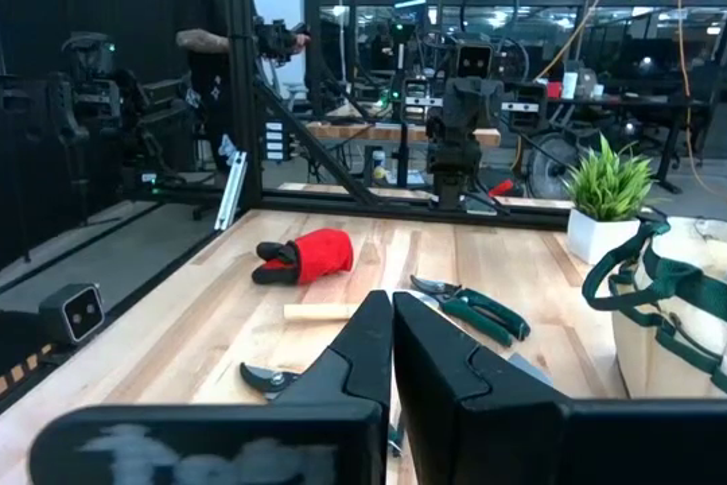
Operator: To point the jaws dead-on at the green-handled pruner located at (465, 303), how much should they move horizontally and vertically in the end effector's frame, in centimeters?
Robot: 10.8 cm to the right, then 17.9 cm down
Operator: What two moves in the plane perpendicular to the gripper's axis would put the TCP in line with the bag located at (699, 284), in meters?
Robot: 0.192 m to the right, then 0.059 m down
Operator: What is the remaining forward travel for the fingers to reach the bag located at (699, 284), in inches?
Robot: about 5.3 in
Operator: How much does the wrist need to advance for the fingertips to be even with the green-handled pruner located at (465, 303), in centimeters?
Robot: about 33.2 cm
